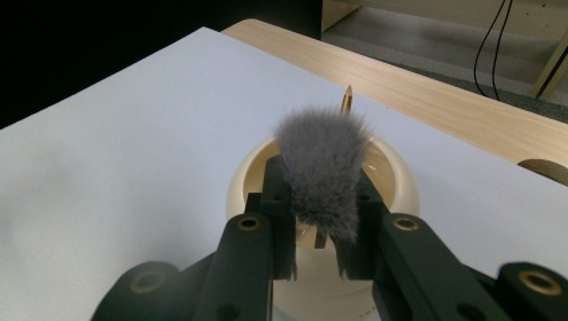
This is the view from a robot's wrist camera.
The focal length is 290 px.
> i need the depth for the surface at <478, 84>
127.9 cm
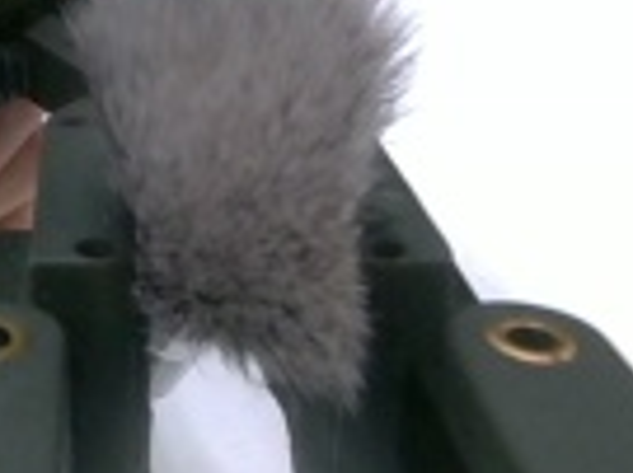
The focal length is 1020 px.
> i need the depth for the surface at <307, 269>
8.0 cm
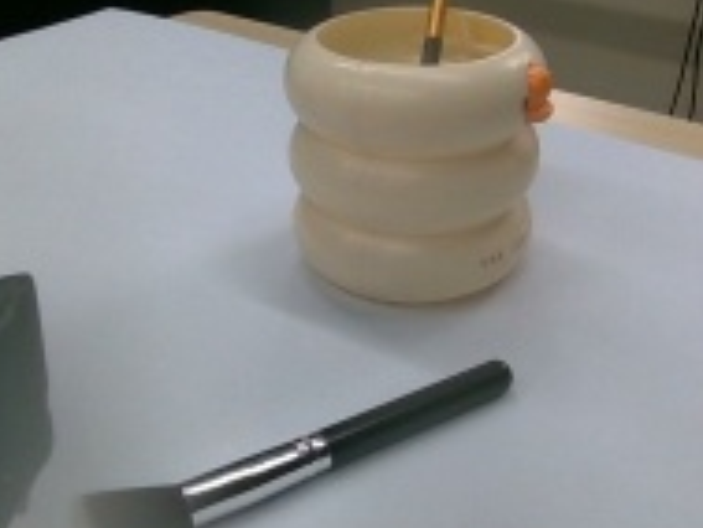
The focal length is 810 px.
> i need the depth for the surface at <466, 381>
27.2 cm
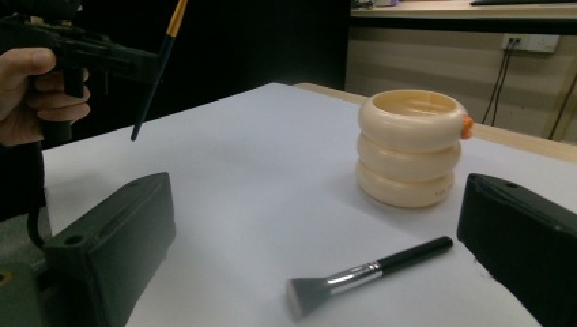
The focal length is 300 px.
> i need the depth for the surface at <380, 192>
30.3 cm
